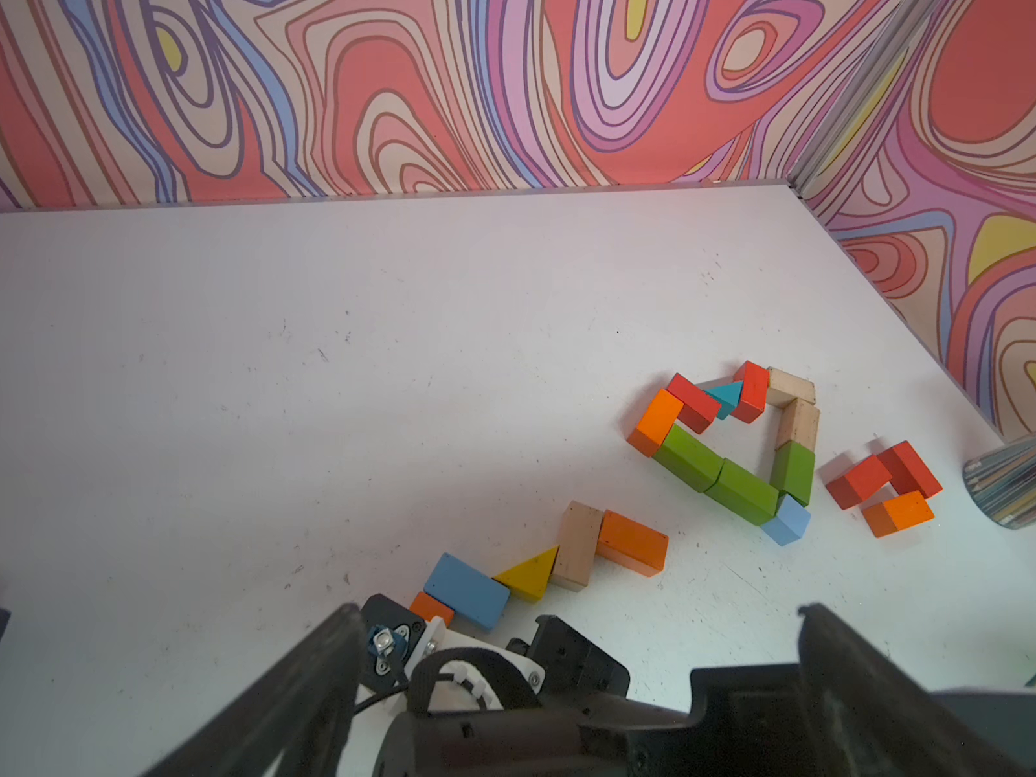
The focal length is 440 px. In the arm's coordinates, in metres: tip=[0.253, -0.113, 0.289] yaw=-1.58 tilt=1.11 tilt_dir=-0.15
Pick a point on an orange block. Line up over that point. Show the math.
Orange block: pixel (631, 543)
Going straight down, the gripper lands at: (475, 689)
Gap right in the picture ≈ 0.116 m
Gap up in the picture ≈ 0.096 m
Picture right, in the arm's axes = (cos(yaw), sin(yaw)) = (cos(-1.58), sin(-1.58)) = (-0.009, -1.000)
Picture up, in the arm's axes = (-sin(yaw), cos(yaw)) = (1.000, -0.009)
Move = gap right × picture right + gap up × picture up = 0.116 × (-0.009, -1.000) + 0.096 × (1.000, -0.009) = (0.095, -0.117) m
New position = tip + move = (0.253, -0.113) + (0.095, -0.117) = (0.348, -0.230) m
Distance to move = √(0.095² + (-0.117)²) = 0.151 m
Already lined up (within 0.02 m)? 0.151 ≥ 0.02, so no
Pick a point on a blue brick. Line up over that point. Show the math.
Blue brick: pixel (476, 597)
Going straight down, the gripper lands at: (475, 689)
Gap right in the picture ≈ -0.007 m
Gap up in the picture ≈ 0.052 m
Picture right, in the arm's axes = (cos(yaw), sin(yaw)) = (cos(-1.58), sin(-1.58)) = (-0.009, -1.000)
Picture up, in the arm's axes = (-sin(yaw), cos(yaw)) = (1.000, -0.009)
Move = gap right × picture right + gap up × picture up = -0.007 × (-0.009, -1.000) + 0.052 × (1.000, -0.009) = (0.052, 0.007) m
New position = tip + move = (0.253, -0.113) + (0.052, 0.007) = (0.305, -0.106) m
Distance to move = √(0.052² + 0.007²) = 0.052 m
Already lined up (within 0.02 m)? 0.052 ≥ 0.02, so no
